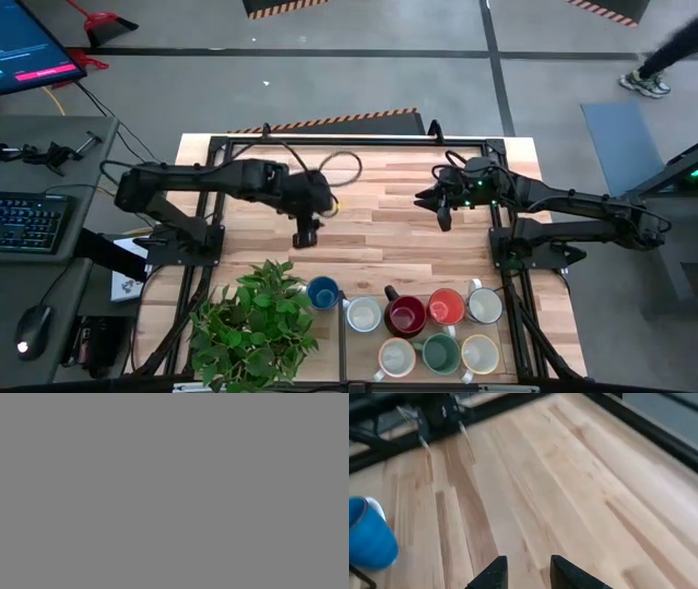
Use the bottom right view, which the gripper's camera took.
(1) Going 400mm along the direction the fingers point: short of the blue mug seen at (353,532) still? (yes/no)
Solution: No
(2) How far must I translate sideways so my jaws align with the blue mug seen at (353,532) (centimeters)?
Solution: 21.8 left
